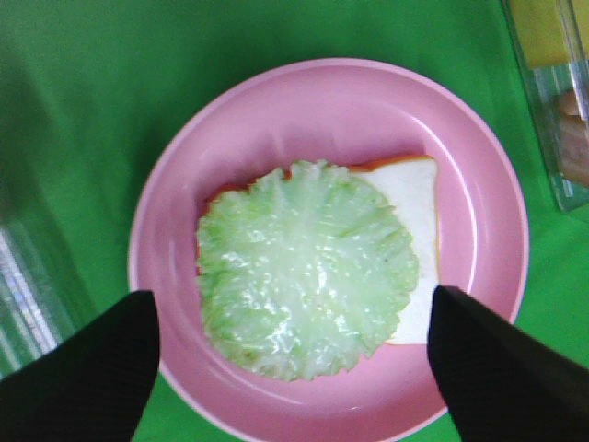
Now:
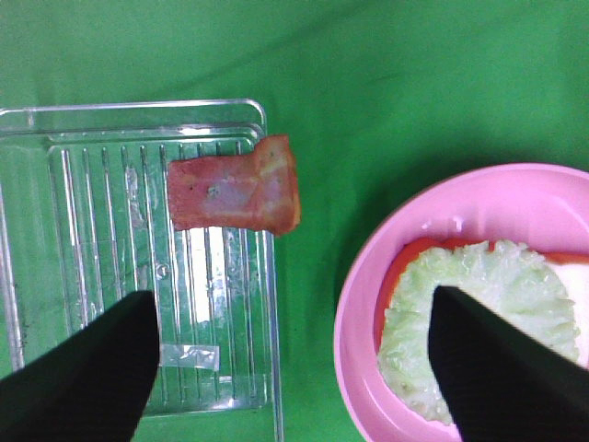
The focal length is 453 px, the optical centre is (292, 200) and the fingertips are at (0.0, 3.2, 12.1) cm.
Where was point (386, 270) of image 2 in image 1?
[193, 234]
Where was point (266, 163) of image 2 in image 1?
out of view
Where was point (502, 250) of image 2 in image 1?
[299, 173]
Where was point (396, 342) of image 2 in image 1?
[219, 309]
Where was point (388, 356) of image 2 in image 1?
[217, 328]
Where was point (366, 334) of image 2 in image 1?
[195, 310]
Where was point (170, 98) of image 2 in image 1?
out of view
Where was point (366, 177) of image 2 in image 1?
[133, 132]
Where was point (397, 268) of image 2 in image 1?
[196, 228]
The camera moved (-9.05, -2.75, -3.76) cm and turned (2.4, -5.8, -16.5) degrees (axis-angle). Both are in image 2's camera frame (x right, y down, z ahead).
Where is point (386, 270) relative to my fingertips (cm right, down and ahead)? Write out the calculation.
In image 1: (193, 234)
Lens distortion: small
With the camera's turn undone = (193, 234) rotated by (-2.4, 5.8, 16.5) degrees = (231, 230)
Parallax in x = 231 − 386 = -155 px
Pixels from centre = 231 − 292 = -61 px
Depth = (focal length × move right − pixels from centre × move ahead) / parallax = (453 × (-9.05) − (-61) × (-3.76)) / (-155) = (-4099.65 − 229.36) / (-155) = -4329.01 / (-155) = 27.9 cm
Right of the camera = (x − centre x) × depth / focal length = (386 − 292) × 27.9 / 453 = 5.8 cm
Down from the camera = (y − centre y) × depth / focal length = (270 − 200) × 27.9 / 453 = 4.3 cm
From the fingertips = (right, down, depth) − fingertips = (5.8, 4.3, 27.9) − (0.0, 3.2, 12.1) = (5.8, 1.1, 15.8) cm
Between the fingers? no
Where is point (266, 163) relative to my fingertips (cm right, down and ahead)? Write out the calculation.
In image 1: out of view, so can't triangulate
Depth by eye ≈ 20.5 cm
Right of the camera = (x − centre x) × depth / focal length = (266 − 292) × 20.5 / 453 = -1.2 cm
Down from the camera = (y − centre y) × depth / focal length = (163 − 200) × 20.5 / 453 = -1.7 cm
From the fingertips = (right, down, depth) − fingertips = (-1.2, -1.7, 20.5) − (0.0, 3.2, 12.1) = (-1.2, -4.9, 8.4) cm
Between the fingers? no
